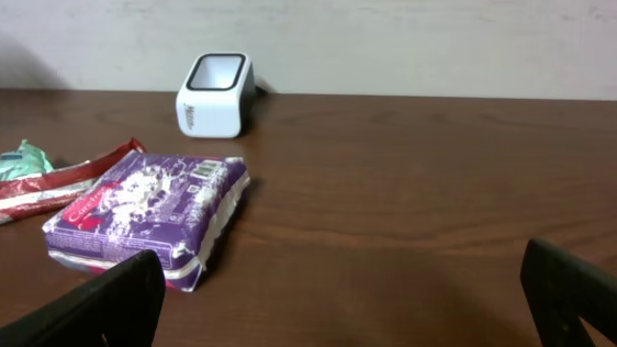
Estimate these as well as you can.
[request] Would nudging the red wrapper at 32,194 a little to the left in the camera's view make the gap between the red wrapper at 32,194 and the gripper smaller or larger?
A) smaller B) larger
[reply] B)
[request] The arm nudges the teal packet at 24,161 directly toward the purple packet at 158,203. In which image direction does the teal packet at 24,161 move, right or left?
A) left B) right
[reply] B)
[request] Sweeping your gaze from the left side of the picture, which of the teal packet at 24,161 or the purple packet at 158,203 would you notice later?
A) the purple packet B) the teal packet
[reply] A)
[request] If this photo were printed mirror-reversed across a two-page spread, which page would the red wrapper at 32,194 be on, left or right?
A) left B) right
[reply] B)
